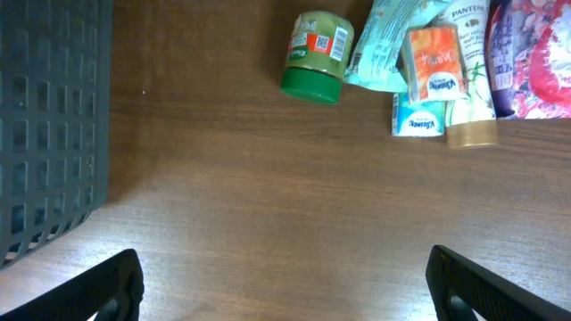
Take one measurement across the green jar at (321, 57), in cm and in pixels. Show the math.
True size: about 6.4 cm
Edges: (288, 49), (346, 63)
Apparent size = sqrt((346 - 288)^2 + (63 - 49)^2) = 60 px
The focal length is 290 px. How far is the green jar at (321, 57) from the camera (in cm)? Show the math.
Distance = focal length * true size / apparent size = 290 * 6.4 / 60 = 30.9 cm
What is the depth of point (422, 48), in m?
0.301
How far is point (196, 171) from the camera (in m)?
0.381
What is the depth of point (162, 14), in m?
0.370
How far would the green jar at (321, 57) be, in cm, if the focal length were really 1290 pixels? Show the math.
Distance = focal length * true size / apparent size = 1290 * 6.4 / 60 = 137.6 cm
